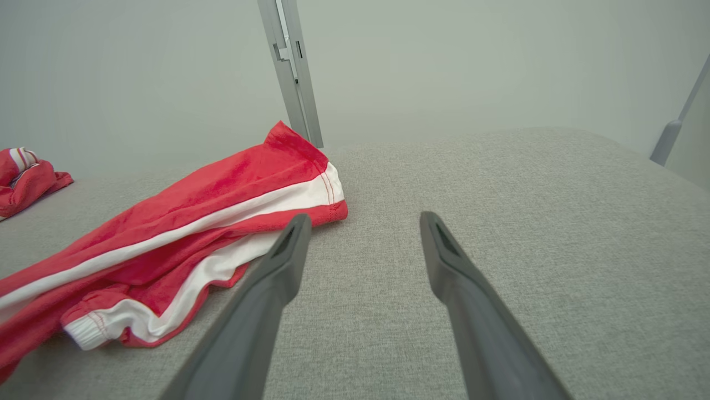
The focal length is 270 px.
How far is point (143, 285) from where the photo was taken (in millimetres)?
206

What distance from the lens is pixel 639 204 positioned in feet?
0.831

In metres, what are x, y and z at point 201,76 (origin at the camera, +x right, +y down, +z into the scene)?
(-0.381, -0.301, 0.663)

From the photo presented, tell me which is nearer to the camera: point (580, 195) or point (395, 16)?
point (580, 195)

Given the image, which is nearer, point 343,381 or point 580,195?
point 343,381

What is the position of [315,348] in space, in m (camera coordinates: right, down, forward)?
(-0.026, 0.096, 0.176)

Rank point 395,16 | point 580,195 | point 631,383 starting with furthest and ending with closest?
point 395,16, point 580,195, point 631,383

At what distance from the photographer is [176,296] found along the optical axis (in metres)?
0.201

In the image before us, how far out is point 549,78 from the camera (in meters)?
0.641

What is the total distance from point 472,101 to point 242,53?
0.566 metres

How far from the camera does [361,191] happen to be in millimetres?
308

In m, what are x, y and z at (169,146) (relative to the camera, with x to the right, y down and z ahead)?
(-0.532, -0.149, 0.770)

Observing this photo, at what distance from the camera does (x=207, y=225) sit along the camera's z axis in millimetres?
219

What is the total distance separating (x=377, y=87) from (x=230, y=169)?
0.494 meters

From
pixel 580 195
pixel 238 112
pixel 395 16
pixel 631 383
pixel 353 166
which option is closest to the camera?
pixel 631 383

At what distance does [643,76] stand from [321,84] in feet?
2.551

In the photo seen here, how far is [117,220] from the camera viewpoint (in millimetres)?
228

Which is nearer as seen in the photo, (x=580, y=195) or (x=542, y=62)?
(x=580, y=195)

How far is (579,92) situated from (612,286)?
2.219ft

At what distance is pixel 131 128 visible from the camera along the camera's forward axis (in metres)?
0.740

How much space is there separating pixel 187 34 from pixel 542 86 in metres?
0.844

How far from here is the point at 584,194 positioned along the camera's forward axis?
0.884 ft

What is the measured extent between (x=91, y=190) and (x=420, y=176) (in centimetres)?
49.4
